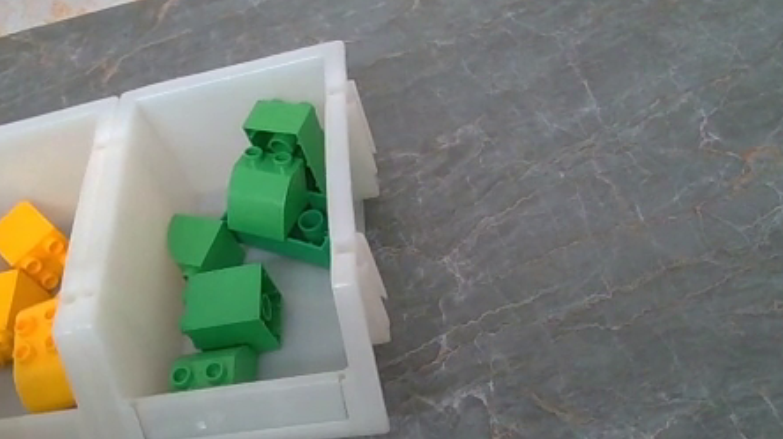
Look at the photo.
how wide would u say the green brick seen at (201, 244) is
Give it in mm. About 33mm.
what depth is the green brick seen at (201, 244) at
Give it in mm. I'd estimate 348mm.
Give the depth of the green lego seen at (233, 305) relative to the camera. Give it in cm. The camera is 32.0cm from the green lego seen at (233, 305).
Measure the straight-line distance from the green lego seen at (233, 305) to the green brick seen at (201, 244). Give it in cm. Approximately 4.6cm.
